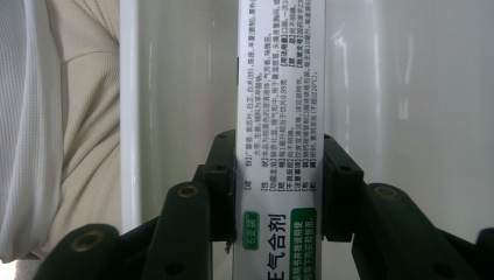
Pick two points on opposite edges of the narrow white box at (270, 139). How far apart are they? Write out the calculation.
Actual size ≈ 2.9 cm
Opposite edges: (235, 139), (323, 140)
Apparent size = sqrt((323 - 235)^2 + (140 - 139)^2) = 88 px
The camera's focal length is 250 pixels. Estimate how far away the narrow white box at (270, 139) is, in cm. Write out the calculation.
Depth = focal length * actual size / apparent size = 250 * 2.9 / 88 = 8.2 cm
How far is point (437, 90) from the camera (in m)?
0.226
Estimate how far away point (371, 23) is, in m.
0.227
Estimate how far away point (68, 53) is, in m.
0.262
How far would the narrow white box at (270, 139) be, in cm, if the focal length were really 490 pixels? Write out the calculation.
Depth = focal length * actual size / apparent size = 490 * 2.9 / 88 = 16.1 cm
